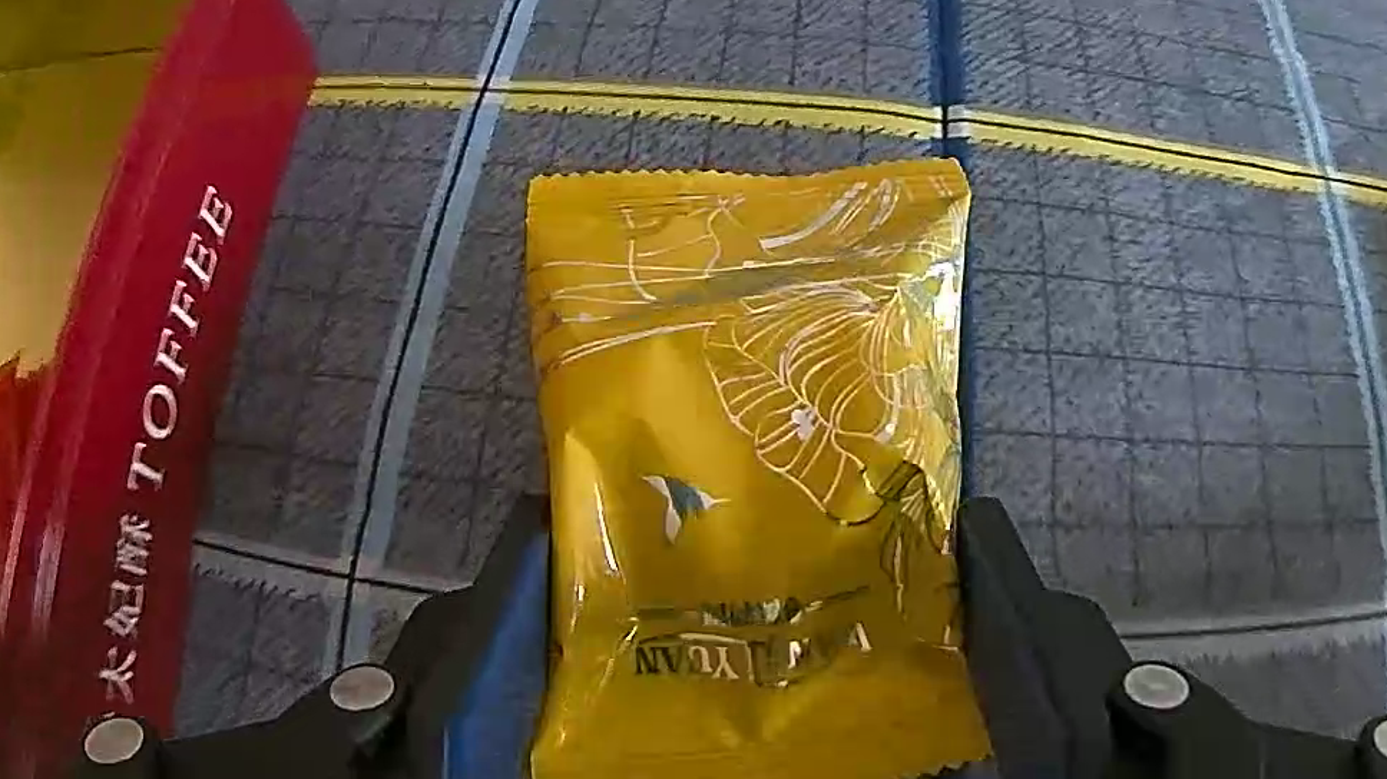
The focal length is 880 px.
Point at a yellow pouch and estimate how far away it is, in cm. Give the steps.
Pixel: (745, 348)
Edges: (552, 497), (959, 483)
Size in the image = sqrt((959 - 552)**2 + (497 - 483)**2) = 407 px
True size ~ 5.1 cm
Depth = focal length * true size / size in the image = 880 * 5.1 / 407 = 11.0 cm
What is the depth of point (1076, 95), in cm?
19.3
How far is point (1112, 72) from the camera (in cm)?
19.8
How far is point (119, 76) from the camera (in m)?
0.19
